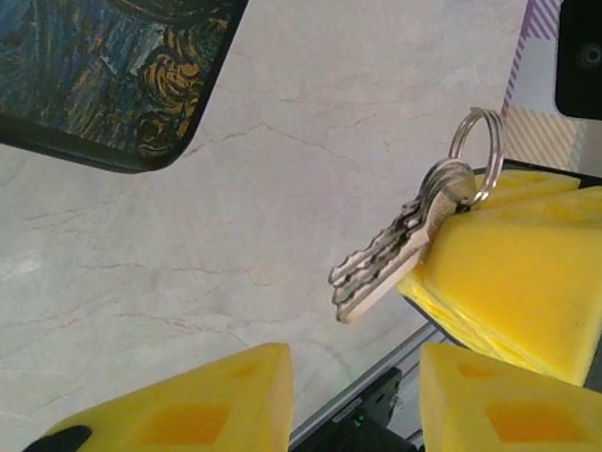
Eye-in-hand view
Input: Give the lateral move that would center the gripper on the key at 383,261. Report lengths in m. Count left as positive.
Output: -0.005
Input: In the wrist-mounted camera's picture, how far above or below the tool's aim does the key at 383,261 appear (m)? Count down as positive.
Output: -0.013
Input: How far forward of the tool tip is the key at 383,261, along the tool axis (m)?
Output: 0.015
